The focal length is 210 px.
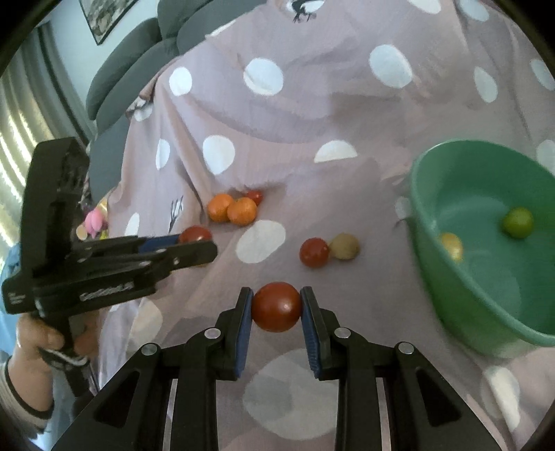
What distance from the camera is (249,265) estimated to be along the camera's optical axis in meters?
0.238

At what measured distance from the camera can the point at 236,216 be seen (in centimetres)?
28.5

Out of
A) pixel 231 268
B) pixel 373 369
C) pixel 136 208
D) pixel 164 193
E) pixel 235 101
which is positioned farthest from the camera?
pixel 136 208

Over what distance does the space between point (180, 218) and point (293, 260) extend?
18.7 cm

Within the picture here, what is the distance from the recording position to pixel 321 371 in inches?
2.48

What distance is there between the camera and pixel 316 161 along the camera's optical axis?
1.031 ft

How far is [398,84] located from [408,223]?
0.764 ft

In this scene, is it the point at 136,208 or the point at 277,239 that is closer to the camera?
the point at 277,239

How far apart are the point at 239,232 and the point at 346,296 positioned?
0.181 metres

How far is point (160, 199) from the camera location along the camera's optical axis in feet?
1.265

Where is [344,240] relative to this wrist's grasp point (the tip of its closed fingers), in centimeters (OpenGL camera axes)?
(6.0, 3.3, -5.6)

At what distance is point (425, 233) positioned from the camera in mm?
97

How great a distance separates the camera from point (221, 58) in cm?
26.9

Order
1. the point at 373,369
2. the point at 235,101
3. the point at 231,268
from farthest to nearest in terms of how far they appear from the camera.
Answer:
the point at 235,101
the point at 231,268
the point at 373,369

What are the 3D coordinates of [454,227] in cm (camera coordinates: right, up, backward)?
(18.0, 1.0, -16.0)

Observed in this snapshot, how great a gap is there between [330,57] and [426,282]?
12.31 inches

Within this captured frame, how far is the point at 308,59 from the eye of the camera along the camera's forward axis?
0.768 ft

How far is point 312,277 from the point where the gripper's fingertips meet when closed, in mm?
71

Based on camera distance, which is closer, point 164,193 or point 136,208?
point 164,193

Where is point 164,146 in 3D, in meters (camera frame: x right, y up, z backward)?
(-0.239, 0.193, -0.382)

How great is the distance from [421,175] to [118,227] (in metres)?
0.605

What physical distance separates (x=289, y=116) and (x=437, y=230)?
265 millimetres

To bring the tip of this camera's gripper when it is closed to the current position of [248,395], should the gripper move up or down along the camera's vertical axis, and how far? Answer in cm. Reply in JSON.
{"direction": "down", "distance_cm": 6.8}

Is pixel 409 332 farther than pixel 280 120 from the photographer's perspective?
No

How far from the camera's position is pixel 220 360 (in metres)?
0.066

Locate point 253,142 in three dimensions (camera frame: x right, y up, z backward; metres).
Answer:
(-0.039, 0.160, -0.334)

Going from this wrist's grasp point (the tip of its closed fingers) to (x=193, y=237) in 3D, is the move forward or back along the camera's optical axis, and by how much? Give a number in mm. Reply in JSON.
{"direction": "forward", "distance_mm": 39}
